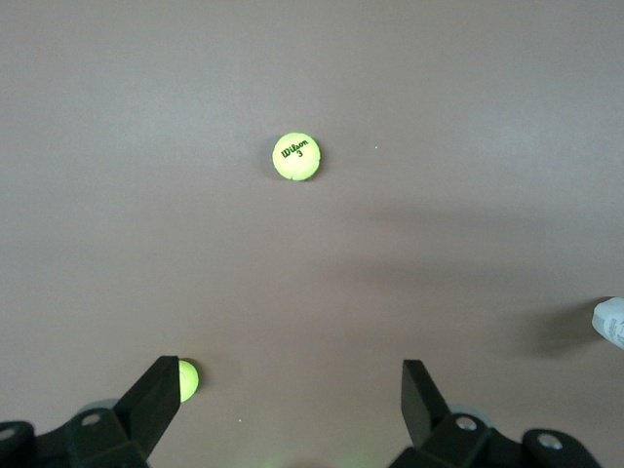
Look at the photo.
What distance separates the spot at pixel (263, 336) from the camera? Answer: Estimated at 64.7 cm.
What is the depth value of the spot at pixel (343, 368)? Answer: The camera is 65.6 cm from the spot at pixel (343, 368).
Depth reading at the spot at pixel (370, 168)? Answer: Depth: 59.1 cm.
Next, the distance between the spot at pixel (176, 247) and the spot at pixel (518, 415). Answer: About 66.6 cm.
